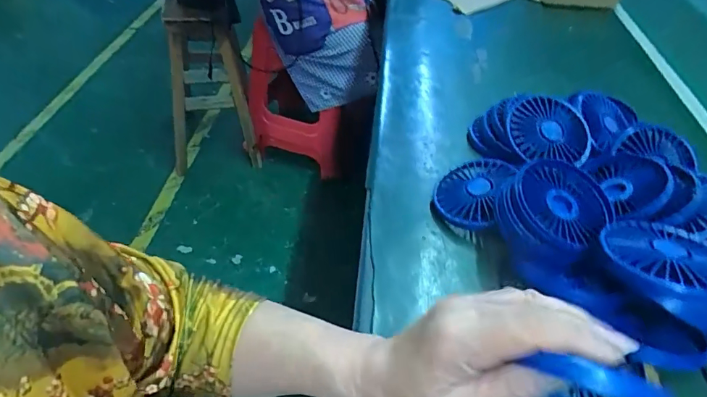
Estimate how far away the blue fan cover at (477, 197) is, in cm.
44.8
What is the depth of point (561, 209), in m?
0.380
